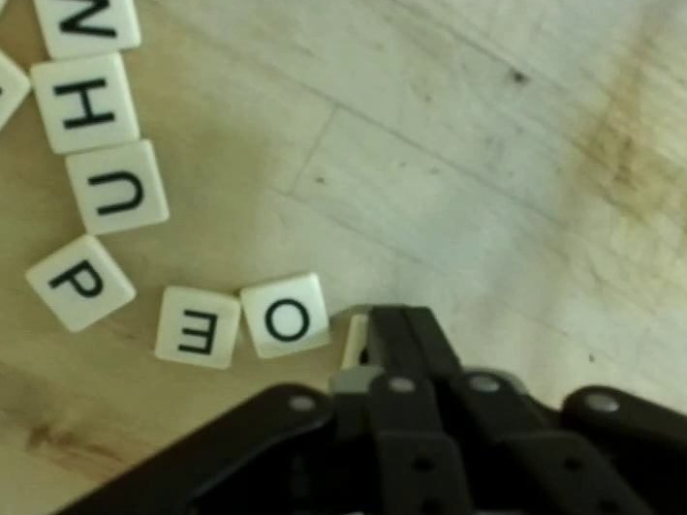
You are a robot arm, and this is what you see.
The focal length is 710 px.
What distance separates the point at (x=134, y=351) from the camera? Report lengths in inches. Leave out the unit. 6.7
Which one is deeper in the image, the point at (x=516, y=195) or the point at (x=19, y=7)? point at (x=516, y=195)
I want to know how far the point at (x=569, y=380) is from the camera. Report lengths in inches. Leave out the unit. 7.4
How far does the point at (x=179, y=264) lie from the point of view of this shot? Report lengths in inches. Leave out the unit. 6.5
